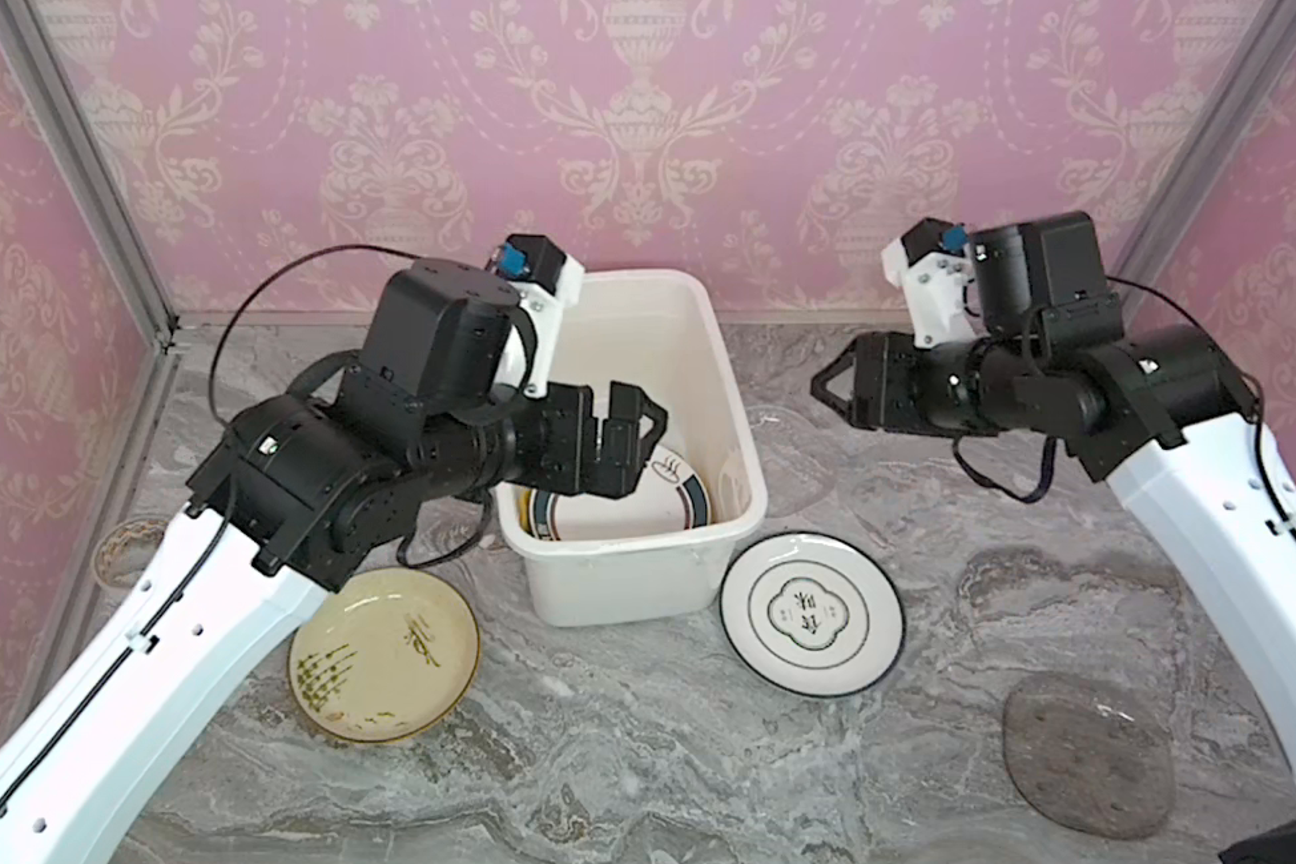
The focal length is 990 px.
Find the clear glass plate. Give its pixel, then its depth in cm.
(1089, 754), 89.0 cm
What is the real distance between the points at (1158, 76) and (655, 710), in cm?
81.8
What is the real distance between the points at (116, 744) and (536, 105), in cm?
79.7
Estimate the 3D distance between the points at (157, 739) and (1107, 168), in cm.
110.7
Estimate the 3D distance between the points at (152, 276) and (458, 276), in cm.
86.3
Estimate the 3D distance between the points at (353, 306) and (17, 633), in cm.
52.3
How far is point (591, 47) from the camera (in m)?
0.987
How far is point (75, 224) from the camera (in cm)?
110.6
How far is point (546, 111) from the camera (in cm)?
104.4
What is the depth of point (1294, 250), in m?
0.962
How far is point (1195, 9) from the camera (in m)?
0.956
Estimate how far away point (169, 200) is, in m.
1.142
